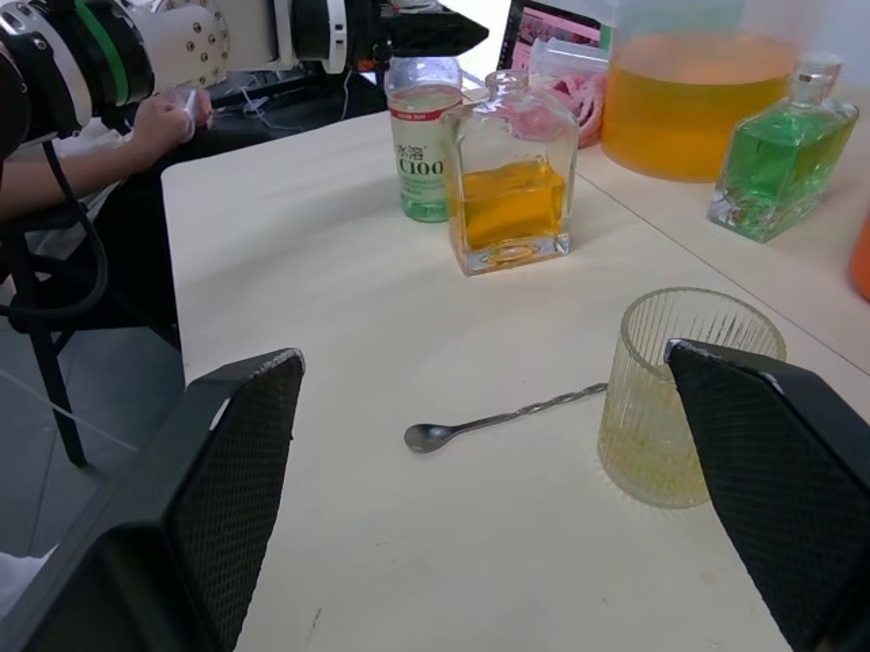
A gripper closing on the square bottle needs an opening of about 9.4 centimeters.
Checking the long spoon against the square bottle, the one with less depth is the long spoon.
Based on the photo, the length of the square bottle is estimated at 14.3 centimeters.
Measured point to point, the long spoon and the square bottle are 16.7 centimeters apart.
